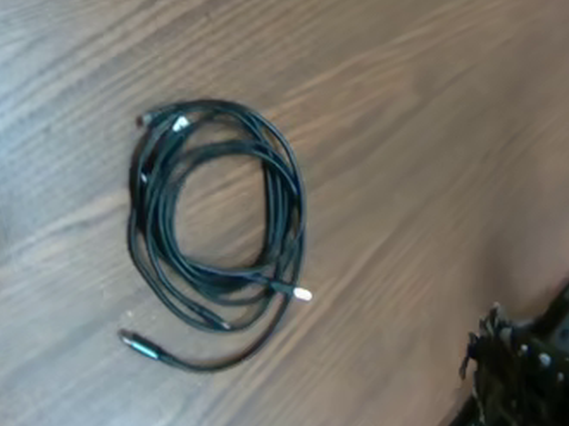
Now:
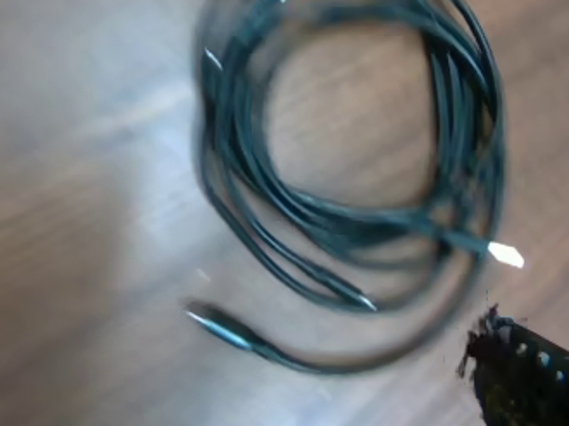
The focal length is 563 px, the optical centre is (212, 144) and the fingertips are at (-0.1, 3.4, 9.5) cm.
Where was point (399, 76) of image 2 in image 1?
[248, 187]
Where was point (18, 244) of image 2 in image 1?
[16, 300]
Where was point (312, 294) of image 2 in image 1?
[195, 322]
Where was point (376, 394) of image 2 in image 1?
[230, 381]
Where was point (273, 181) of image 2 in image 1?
[176, 253]
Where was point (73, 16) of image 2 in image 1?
[54, 147]
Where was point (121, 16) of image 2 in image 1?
[86, 147]
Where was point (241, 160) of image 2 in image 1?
[158, 240]
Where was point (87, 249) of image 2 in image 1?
[59, 301]
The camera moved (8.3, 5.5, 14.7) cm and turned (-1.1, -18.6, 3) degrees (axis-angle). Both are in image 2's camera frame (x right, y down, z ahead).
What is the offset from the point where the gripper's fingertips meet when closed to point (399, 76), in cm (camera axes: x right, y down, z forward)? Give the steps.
Match in image 1: (248, 187)
Lens distortion: small
Without the rotation = (248, 187) rotated by (1.1, 18.6, -3) degrees = (444, 172)
Shift in y = 172 - 76 = 96 px
Pixels from centre = 172 - 144 = 28 px
Depth = (focal length · move down - pixels from centre · move ahead) / shift = (563 · 5.5 - 28 · 14.7) / 96 = (3096.5 - 411.6) / 96 = 2684.9 / 96 = 28.0 cm
Right of the camera = (x - centre x) · depth / focal length = (399 - 212) · 28.0 / 563 = 9.3 cm
Down from the camera = (y - centre y) · depth / focal length = (76 - 144) · 28.0 / 563 = -3.4 cm
Offset = (right, down, depth) - fingertips = (9.3, -3.4, 28.0) - (-0.1, 3.4, 9.5) = (9.4, -6.8, 18.5) cm
Between the fingers? no
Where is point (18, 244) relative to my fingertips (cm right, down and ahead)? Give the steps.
Match in image 1: (16, 300)
Lens distortion: small
Without the rotation = (16, 300) rotated by (1.1, 18.6, -3) degrees = (214, 285)
Shift in x = 214 - 18 = 196 px
Pixels from centre = 214 - 212 = 2 px
Depth = (focal length · move right - pixels from centre · move ahead) / shift = (563 · 8.3 - 2 · 14.7) / 196 = (4672.9 - 29.4) / 196 = 4643.5 / 196 = 23.7 cm
Right of the camera = (x - centre x) · depth / focal length = (18 - 212) · 23.7 / 563 = -8.2 cm
Down from the camera = (y - centre y) · depth / focal length = (244 - 144) · 23.7 / 563 = 4.2 cm
Offset = (right, down, depth) - fingertips = (-8.2, 4.2, 23.7) - (-0.1, 3.4, 9.5) = (-8.1, 0.8, 14.2) cm
Between the fingers? no
